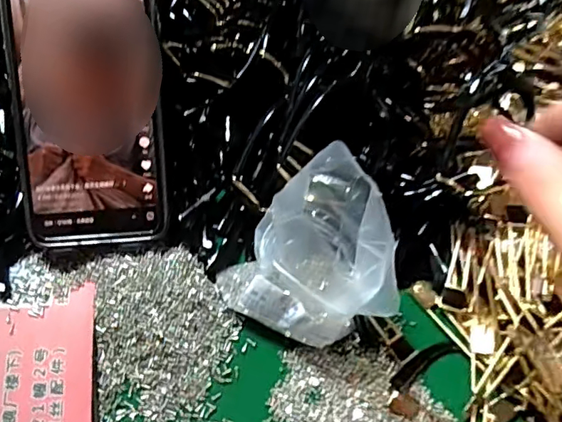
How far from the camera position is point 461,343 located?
302 millimetres

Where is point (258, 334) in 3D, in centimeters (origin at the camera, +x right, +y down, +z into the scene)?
(-1.5, 6.7, 28.9)

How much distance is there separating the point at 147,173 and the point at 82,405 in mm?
124

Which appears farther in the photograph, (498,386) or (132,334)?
(498,386)

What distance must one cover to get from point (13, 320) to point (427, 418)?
0.220 metres

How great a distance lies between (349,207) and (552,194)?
8.1 centimetres

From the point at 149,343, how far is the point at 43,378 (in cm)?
5.9

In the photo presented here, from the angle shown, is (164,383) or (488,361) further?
(488,361)

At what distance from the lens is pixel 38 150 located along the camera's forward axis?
25.2cm

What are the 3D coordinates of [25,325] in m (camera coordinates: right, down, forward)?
(-0.140, 0.064, 0.264)

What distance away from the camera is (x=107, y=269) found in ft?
0.893

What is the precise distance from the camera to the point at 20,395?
0.251 metres

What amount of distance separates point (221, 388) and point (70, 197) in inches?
5.06

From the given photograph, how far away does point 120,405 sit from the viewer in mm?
261

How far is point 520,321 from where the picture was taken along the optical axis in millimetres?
301

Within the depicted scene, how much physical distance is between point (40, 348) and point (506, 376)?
23.7 cm

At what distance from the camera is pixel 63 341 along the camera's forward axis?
0.261 meters

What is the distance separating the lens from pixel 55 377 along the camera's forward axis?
0.839 ft

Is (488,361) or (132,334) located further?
(488,361)

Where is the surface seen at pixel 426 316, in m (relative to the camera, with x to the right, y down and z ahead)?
(0.073, 0.057, 0.308)

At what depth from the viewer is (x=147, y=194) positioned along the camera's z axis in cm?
27.1
